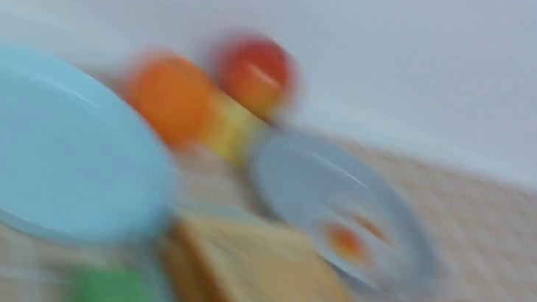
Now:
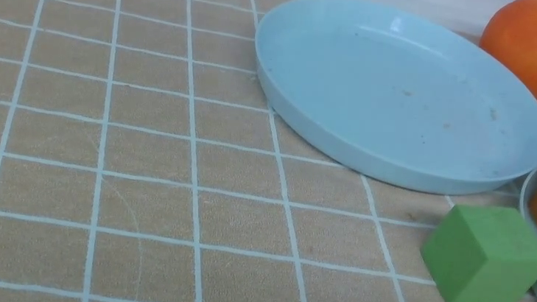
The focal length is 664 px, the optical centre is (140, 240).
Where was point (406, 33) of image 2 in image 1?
[76, 91]
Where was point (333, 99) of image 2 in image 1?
[4, 156]
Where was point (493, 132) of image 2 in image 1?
[140, 188]
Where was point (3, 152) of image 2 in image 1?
out of view
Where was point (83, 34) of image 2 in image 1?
out of view
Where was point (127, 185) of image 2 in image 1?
out of view
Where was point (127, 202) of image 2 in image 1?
out of view
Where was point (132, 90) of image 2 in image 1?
out of view
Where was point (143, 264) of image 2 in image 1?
out of view
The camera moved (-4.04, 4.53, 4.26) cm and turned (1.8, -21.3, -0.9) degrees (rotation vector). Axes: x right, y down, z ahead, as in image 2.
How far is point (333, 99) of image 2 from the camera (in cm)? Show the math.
In image 1: (4, 156)
Lens distortion: small
With the camera's turn undone = (4, 156) rotated by (-1.8, 21.3, 0.9) degrees = (255, 178)
Shift in y = 178 - 99 = 79 px
Pixels from centre = 178 - 240 = -62 px
Depth = (focal length * move down - pixels from centre * move ahead) / shift = (664 * 4.53 - (-62) * 4.26) / 79 = (3007.92 - (-264.12)) / 79 = 3272.04 / 79 = 41.4 cm
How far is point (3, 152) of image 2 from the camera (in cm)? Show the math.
In image 1: out of view, so can't triangulate
Depth by eye ≈ 31.6 cm
